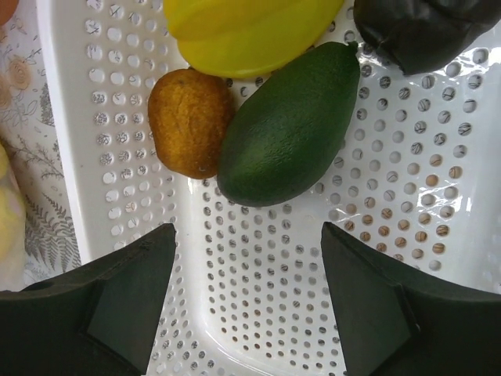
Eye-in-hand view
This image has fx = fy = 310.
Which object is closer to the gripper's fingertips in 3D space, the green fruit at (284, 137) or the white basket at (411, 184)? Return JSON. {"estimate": "green fruit"}
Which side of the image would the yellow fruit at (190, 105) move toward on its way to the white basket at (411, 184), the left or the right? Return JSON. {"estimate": "right"}
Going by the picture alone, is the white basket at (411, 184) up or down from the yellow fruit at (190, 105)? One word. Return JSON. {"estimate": "down"}
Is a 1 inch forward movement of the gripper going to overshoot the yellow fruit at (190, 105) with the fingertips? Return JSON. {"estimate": false}
